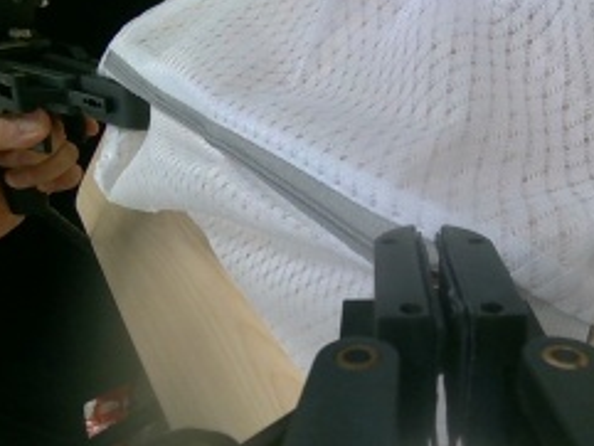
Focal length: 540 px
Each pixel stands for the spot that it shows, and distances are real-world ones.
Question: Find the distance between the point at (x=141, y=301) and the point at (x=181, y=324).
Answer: Roughly 6.4 cm

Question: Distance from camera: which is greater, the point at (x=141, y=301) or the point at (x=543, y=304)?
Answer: The point at (x=141, y=301)

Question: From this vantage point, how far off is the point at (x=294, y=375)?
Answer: Roughly 22.3 cm

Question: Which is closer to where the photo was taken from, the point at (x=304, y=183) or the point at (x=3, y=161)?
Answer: The point at (x=304, y=183)

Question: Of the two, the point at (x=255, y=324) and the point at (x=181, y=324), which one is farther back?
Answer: The point at (x=181, y=324)

